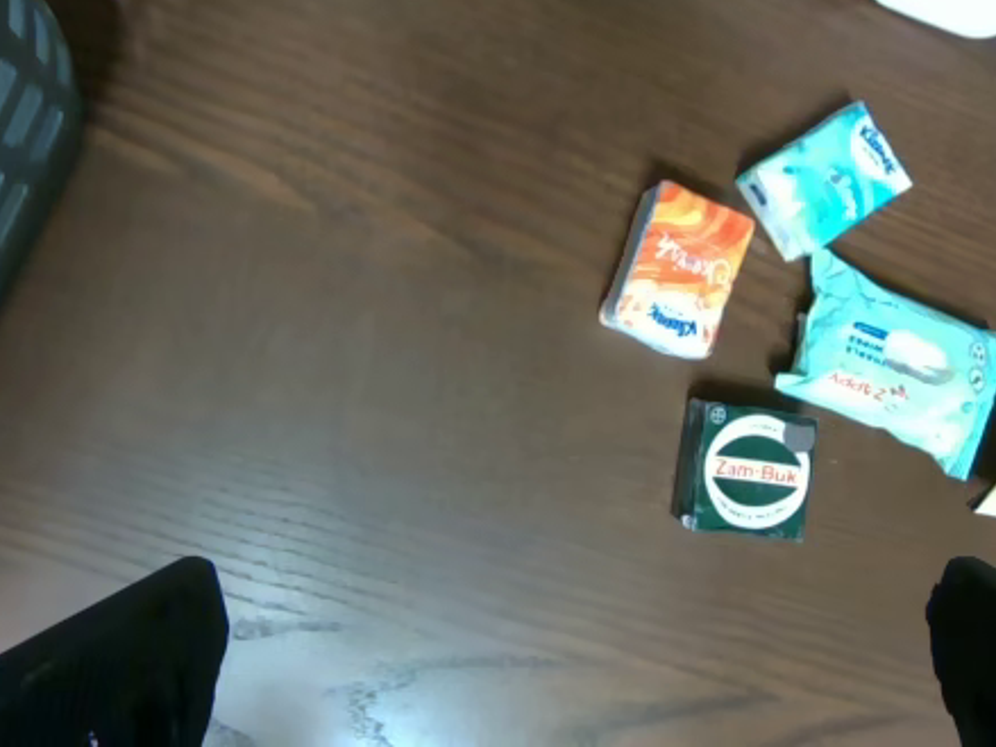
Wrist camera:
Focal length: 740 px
Question: The orange packet at (663, 307) width?
A) 116 mm
B) 248 mm
C) 55 mm
D) 26 mm
Answer: C) 55 mm

Question: What's the span of the small teal pack at (815, 189) along its longest direction?
A) 48 mm
B) 75 mm
Answer: B) 75 mm

Question: I'm about to grab the small teal pack at (815, 189). How wide is it?
A) 82 mm
B) 51 mm
Answer: B) 51 mm

Question: I'd like the distance from the camera to the small teal pack at (815, 189).
A) 367 mm
B) 796 mm
Answer: A) 367 mm

